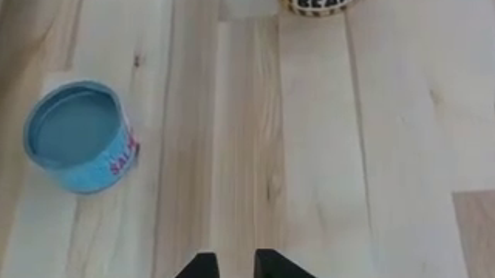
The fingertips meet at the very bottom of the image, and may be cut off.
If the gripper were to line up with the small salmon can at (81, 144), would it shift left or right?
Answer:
left
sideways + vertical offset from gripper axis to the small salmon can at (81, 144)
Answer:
left by 77 mm / down by 27 mm
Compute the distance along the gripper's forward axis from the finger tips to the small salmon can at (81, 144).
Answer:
around 206 mm
